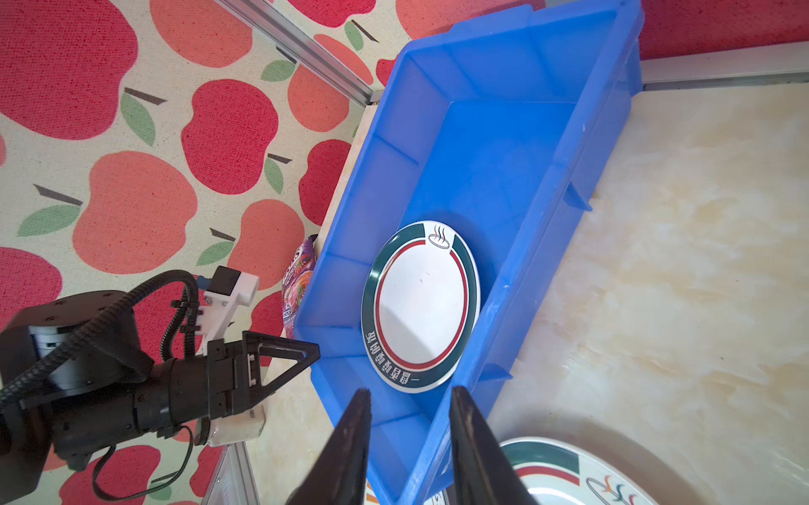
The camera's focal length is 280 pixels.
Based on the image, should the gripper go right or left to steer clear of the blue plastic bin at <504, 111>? left
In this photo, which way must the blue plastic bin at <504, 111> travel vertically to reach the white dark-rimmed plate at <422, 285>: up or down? down
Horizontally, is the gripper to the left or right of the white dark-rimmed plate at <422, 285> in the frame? left
